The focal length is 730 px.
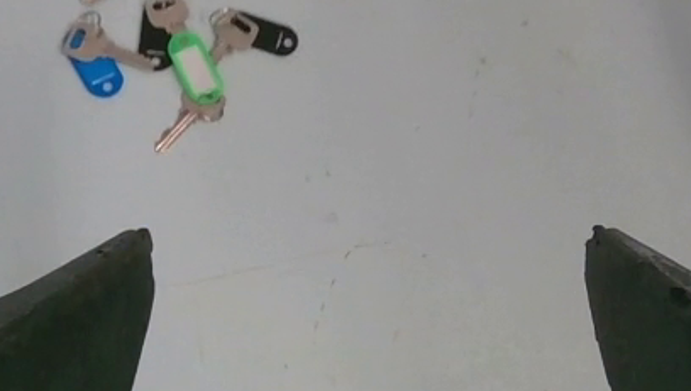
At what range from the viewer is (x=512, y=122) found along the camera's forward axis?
1.595 feet

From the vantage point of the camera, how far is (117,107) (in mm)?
436

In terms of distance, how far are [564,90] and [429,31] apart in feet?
0.342

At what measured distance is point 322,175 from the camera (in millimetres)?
449

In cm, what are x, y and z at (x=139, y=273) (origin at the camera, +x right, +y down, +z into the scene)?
(-3.9, 1.5, 14.3)

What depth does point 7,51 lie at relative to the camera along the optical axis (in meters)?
0.431

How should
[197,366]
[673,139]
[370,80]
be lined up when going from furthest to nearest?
1. [673,139]
2. [370,80]
3. [197,366]

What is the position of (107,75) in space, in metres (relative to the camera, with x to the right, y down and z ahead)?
(-0.141, -0.072, 0.436)

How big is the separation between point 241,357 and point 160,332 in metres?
0.046

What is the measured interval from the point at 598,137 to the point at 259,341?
0.267m

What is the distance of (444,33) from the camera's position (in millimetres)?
495

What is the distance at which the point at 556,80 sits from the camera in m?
0.503

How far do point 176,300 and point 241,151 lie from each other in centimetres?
9.5

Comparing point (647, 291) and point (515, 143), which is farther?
point (515, 143)

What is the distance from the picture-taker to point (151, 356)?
1.321 feet

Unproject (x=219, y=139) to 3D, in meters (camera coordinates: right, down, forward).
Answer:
(-0.075, -0.034, 0.442)

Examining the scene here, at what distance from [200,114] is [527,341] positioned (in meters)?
0.242

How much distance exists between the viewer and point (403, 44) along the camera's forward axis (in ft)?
1.592

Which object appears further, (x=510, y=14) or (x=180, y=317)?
(x=510, y=14)

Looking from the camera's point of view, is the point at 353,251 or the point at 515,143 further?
the point at 515,143

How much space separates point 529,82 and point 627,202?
0.346 feet

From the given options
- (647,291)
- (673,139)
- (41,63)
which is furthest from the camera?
(673,139)

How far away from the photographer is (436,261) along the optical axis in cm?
44.9
